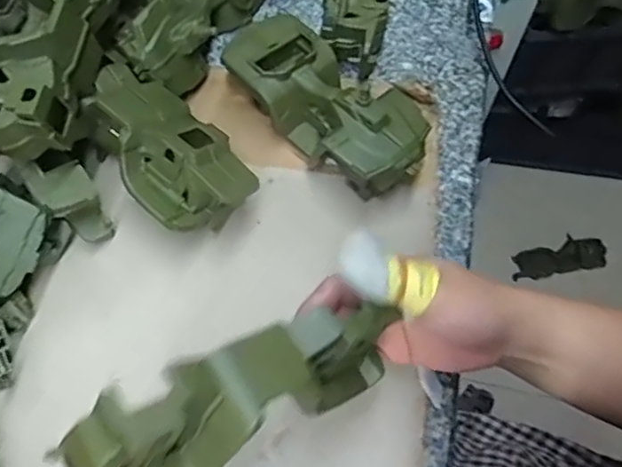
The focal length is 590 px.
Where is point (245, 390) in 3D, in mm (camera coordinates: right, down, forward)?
(-29, 67, 258)

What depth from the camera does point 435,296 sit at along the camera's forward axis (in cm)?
32.4

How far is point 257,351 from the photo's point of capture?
27.2 cm

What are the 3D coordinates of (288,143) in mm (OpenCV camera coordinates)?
(-19, -75, 482)

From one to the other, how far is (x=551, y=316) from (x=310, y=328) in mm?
150

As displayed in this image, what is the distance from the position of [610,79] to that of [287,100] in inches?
31.92

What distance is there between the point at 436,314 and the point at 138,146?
23.6 centimetres

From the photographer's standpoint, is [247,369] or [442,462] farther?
[442,462]

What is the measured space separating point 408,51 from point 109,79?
268 millimetres

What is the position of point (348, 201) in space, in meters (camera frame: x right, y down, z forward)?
(0.028, -0.026, 0.456)

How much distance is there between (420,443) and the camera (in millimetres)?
394

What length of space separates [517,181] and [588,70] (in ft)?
1.000

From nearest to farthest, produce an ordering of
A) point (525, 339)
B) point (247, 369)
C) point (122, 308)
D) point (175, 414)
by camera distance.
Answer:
point (175, 414) < point (247, 369) < point (525, 339) < point (122, 308)

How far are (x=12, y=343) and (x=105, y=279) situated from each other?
7.5 centimetres

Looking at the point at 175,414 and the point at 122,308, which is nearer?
the point at 175,414

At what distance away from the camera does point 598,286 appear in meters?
1.216

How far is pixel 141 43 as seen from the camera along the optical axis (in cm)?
44.5

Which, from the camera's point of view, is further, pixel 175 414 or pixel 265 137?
pixel 265 137

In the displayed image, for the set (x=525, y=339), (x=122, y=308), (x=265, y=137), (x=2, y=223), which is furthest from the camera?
(x=265, y=137)

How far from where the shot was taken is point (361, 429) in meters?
0.394

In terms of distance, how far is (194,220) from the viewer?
0.410 m

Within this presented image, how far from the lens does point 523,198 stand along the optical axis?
49.31 inches

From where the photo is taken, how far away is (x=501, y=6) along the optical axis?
2.652 ft
